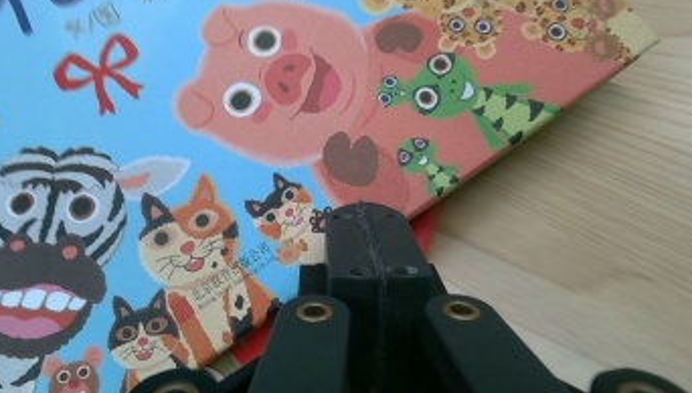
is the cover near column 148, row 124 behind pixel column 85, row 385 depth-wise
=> Yes
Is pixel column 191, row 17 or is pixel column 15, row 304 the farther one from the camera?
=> Pixel column 191, row 17
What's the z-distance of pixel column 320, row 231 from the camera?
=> 10.7 centimeters
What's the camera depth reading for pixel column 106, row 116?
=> 12.8 centimeters
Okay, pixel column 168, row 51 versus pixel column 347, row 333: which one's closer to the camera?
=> Pixel column 347, row 333
